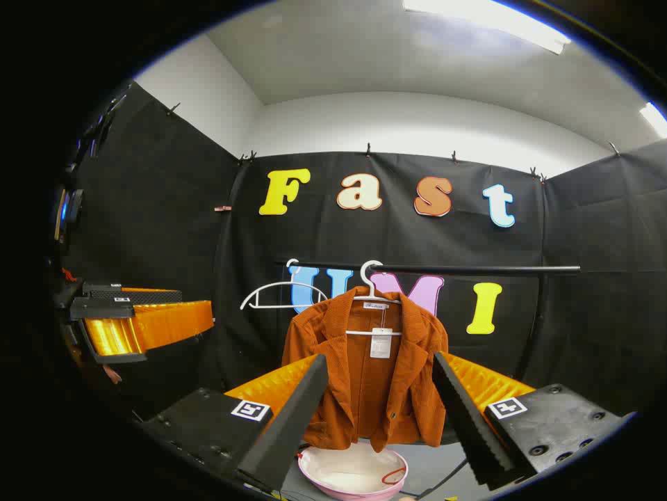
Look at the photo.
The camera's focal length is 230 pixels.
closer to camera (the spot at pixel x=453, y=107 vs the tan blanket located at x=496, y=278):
tan blanket not found
rust-orange corduroy jacket position in the image:
x=362, y=376
the spot at pixel x=533, y=245 camera depth:
0.83m
pixel of the black rail:
x=488, y=269
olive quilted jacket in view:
NO
direct distance the spot at pixel x=551, y=167–the spot at pixel x=463, y=188:
1.21m
